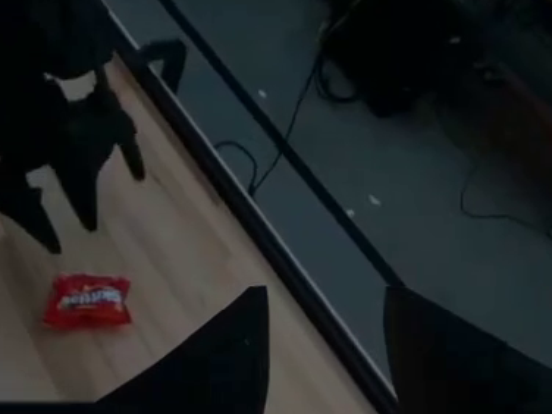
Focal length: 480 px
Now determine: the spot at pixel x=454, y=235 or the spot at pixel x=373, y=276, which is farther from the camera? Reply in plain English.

The spot at pixel x=454, y=235, by depth.

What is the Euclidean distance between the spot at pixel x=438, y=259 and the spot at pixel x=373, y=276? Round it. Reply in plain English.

39 cm or so.

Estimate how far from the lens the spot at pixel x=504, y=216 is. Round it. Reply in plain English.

Estimated at 245 cm.

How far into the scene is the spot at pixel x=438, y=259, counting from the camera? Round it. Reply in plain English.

Estimated at 205 cm.

